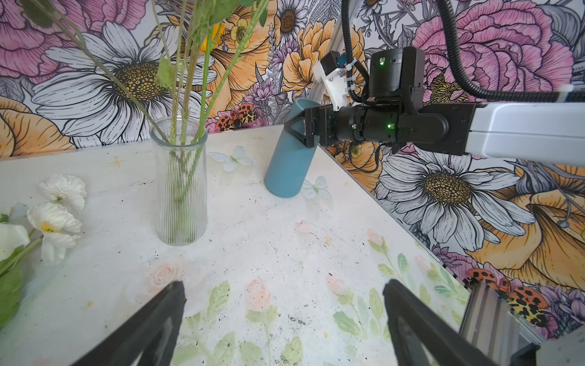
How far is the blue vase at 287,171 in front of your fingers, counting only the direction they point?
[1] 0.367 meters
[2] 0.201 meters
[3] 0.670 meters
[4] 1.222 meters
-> 1
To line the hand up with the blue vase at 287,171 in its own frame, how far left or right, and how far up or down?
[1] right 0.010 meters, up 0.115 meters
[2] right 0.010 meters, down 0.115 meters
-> 2
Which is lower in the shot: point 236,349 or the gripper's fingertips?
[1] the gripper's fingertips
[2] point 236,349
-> 2
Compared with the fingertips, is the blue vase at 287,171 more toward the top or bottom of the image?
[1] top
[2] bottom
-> 1
